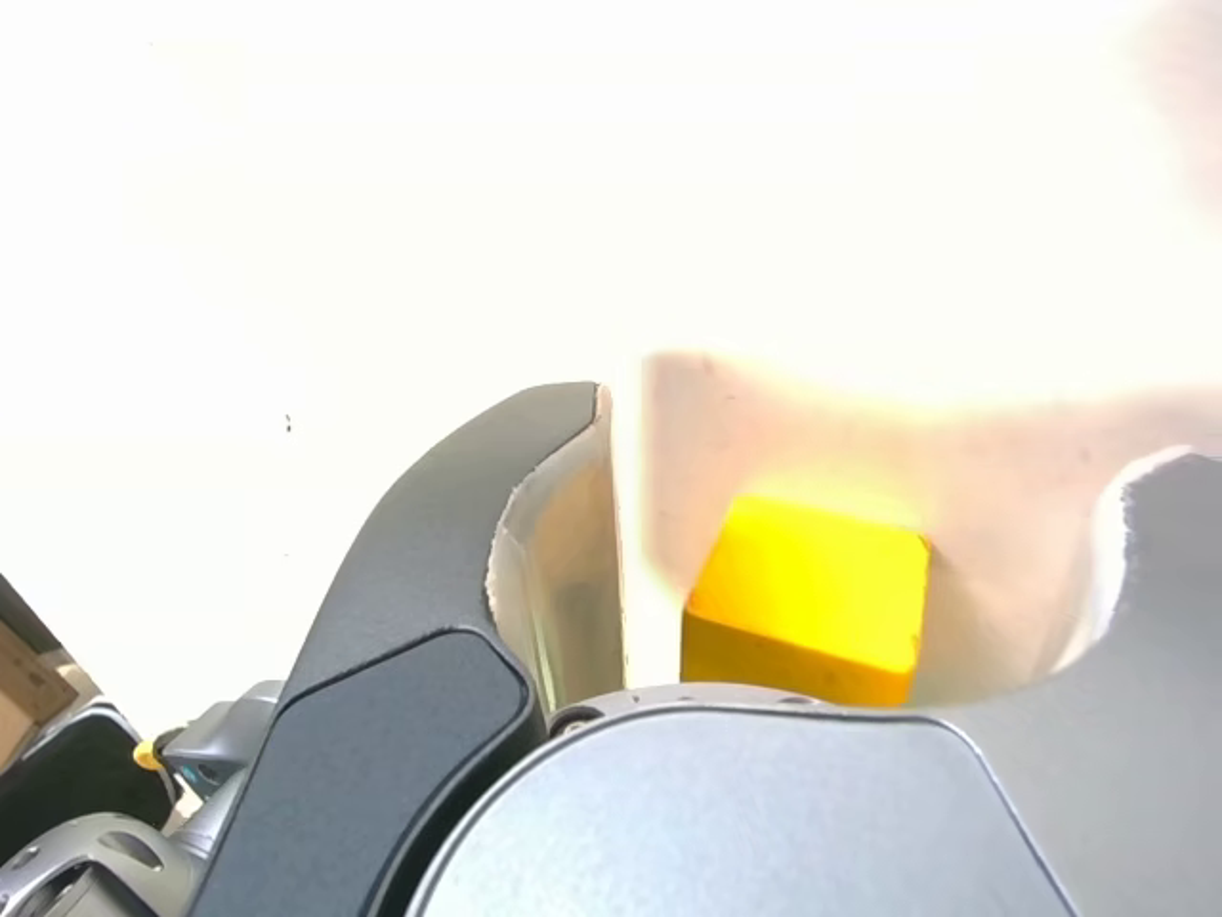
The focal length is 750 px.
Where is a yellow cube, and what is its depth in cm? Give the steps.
Location: (810, 597)
Opposite edges: (698, 584), (922, 618)
Span in the image = √((922 − 698)² + (618 − 584)²) = 227 px
Physical span ≈ 4.0 cm
Depth = focal length × physical span / span in the image = 750 × 4.0 / 227 = 13.2 cm
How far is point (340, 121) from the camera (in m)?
0.16
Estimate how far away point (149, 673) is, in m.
0.35
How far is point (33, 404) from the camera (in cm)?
27.2
